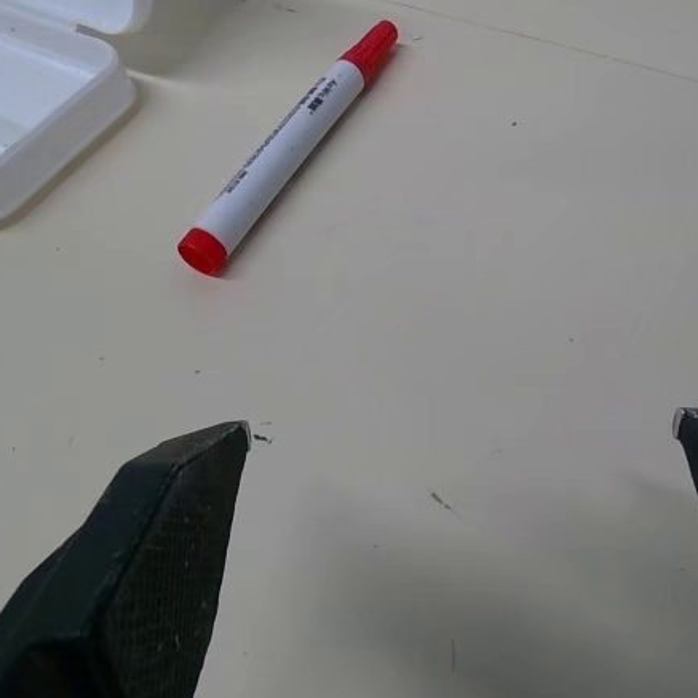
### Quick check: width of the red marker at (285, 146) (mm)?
~14 mm

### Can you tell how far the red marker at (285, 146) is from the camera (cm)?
~19.8 cm

